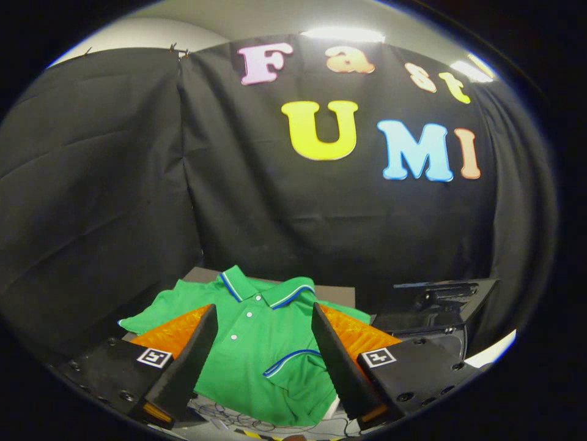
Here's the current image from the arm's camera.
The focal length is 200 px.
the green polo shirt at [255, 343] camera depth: 0.24 meters
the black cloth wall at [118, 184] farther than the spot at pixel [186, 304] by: 0.21 meters
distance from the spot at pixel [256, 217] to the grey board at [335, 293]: 0.62 meters
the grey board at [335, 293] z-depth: 0.37 meters
